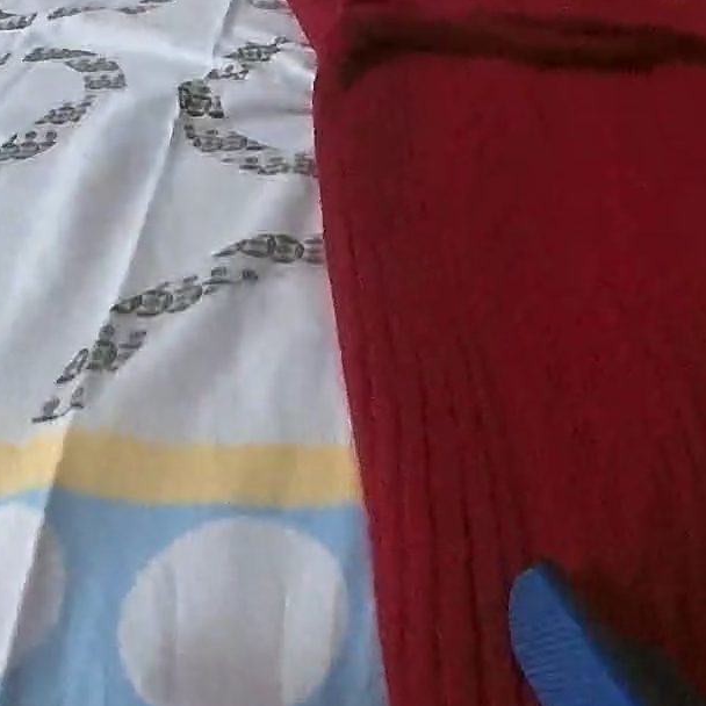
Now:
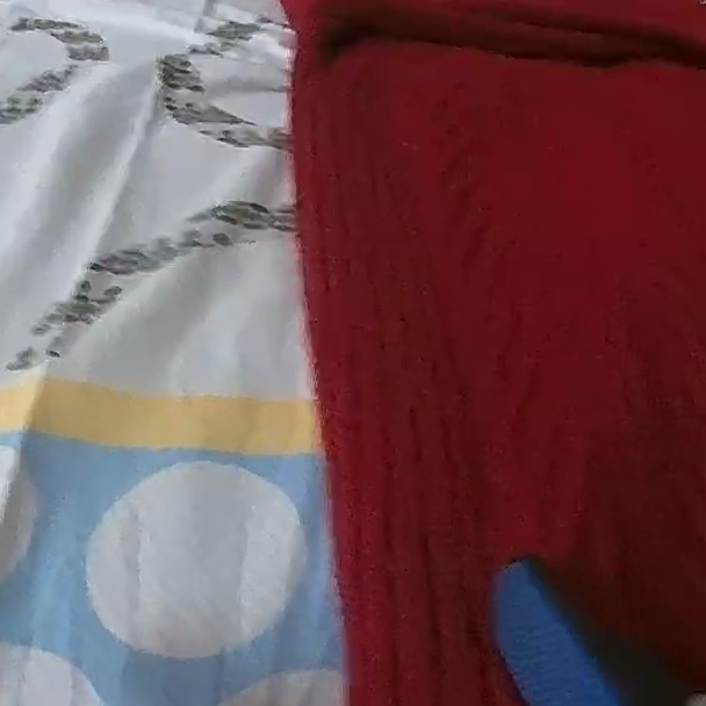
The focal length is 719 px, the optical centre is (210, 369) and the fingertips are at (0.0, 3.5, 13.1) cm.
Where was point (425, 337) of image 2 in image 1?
[467, 375]
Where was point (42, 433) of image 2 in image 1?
[68, 490]
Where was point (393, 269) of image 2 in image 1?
[430, 303]
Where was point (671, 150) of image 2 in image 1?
[705, 157]
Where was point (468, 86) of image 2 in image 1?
[494, 99]
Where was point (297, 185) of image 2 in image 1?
[325, 213]
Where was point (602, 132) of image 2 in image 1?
[634, 143]
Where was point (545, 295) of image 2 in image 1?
[588, 323]
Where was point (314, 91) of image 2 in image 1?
[337, 112]
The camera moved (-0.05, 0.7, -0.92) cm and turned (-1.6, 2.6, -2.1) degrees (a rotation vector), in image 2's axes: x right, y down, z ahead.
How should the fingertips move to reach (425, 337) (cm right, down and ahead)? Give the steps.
Match in image 1: (467, 375)
Lens distortion: too large to triangulate
Depth by eye ≈ 17.6 cm
Right of the camera = (x − centre x) × depth ÷ focal length = (425 − 210) × 17.6 ÷ 719 = 5.3 cm
Down from the camera = (y − centre y) × depth ÷ focal length = (337 − 369) × 17.6 ÷ 719 = -0.8 cm
From the fingertips = (right, down, depth) − fingertips = (5.3, -0.8, 17.6) − (0.0, 3.5, 13.1) = (5.3, -4.3, 4.5) cm
Is that point where the fingertips would close? no
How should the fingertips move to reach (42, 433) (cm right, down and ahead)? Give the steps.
Match in image 1: (68, 490)
Lens distortion: small
With the camera's turn undone = (68, 490) rotated by (1.6, -2.6, 2.1) degrees = (30, 465)
Disparity in y = 465 − 433 = 32 px
Pixels from centre = 465 − 369 = 96 px
Depth = (focal length × move down − pixels from centre × move ahead) ÷ disparity = (719 × 0.7 − 96 × (-0.92)) ÷ 32 = (503.3 − (-88.32)) ÷ 32 = 591.62 ÷ 32 = 18.5 cm
Right of the camera = (x − centre x) × depth ÷ focal length = (42 − 210) × 18.5 ÷ 719 = -4.3 cm
Down from the camera = (y − centre y) × depth ÷ focal length = (433 − 369) × 18.5 ÷ 719 = 1.6 cm
From the fingertips = (right, down, depth) − fingertips = (-4.3, 1.6, 18.5) − (0.0, 3.5, 13.1) = (-4.3, -1.9, 5.4) cm
Is that point where the fingertips would close? no
